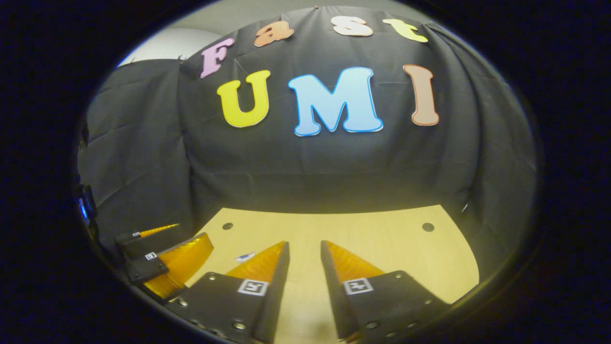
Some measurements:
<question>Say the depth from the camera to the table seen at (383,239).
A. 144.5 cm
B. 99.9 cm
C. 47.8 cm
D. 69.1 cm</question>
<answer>C.</answer>
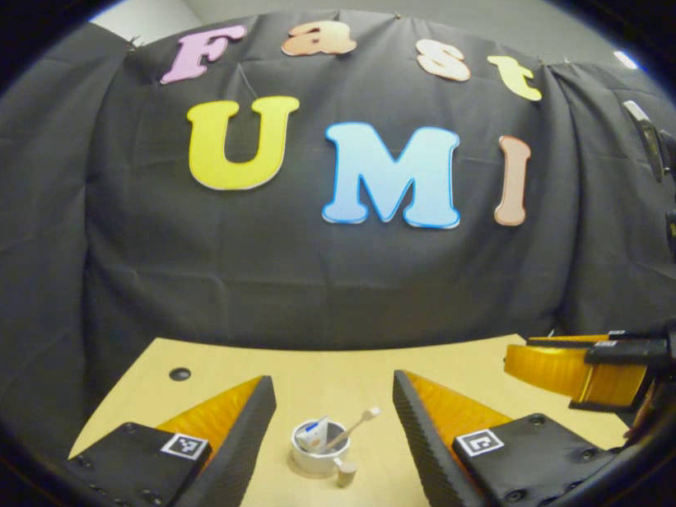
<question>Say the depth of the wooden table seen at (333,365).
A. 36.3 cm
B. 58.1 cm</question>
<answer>B.</answer>
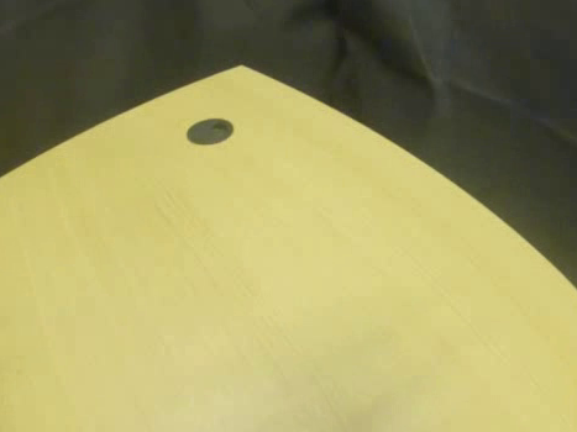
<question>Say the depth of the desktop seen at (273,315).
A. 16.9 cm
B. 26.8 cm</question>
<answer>B.</answer>
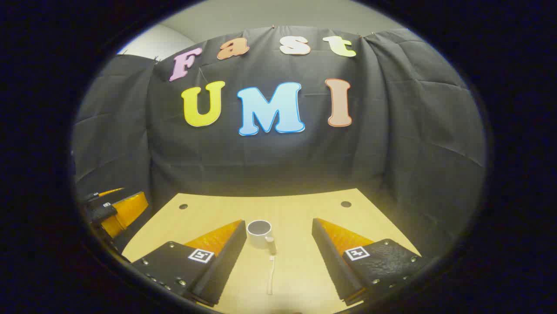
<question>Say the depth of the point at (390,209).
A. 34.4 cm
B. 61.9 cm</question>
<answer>B.</answer>
